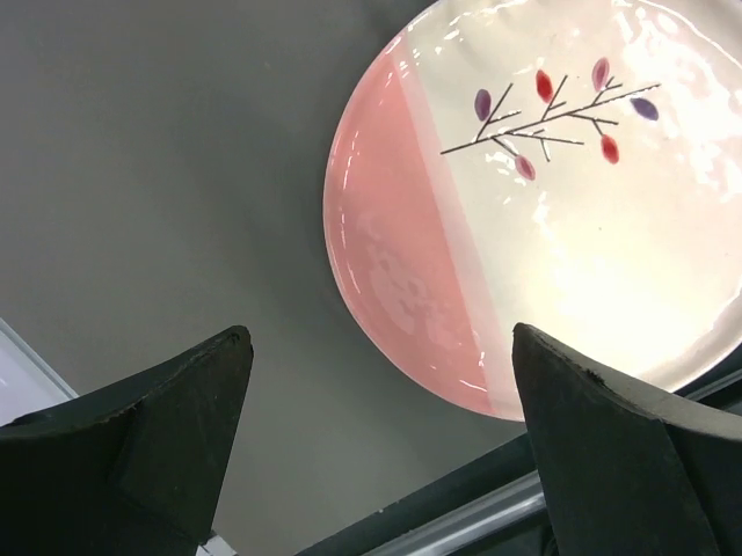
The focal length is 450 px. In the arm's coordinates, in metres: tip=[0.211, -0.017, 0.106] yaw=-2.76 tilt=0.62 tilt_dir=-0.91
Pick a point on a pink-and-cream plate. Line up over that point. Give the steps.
Pink-and-cream plate: pixel (535, 168)
Going straight down, the gripper lands at: (414, 270)
Error right in the picture ≈ 0.055 m
Error up in the picture ≈ 0.050 m
Picture right, in the arm's axes = (cos(yaw), sin(yaw)) = (cos(-2.76), sin(-2.76)) = (-0.928, -0.372)
Picture up, in the arm's axes = (-sin(yaw), cos(yaw)) = (0.372, -0.928)
Move = error right × picture right + error up × picture up = 0.055 × (-0.928, -0.372) + 0.050 × (0.372, -0.928) = (-0.032, -0.067) m
Target = tip + move = (0.211, -0.017) + (-0.032, -0.067) = (0.179, -0.084) m
Distance to move = √((-0.032)² + (-0.067)²) = 0.074 m
Lined up before the move (within 0.02 m)? 0.074 ≥ 0.02, so no
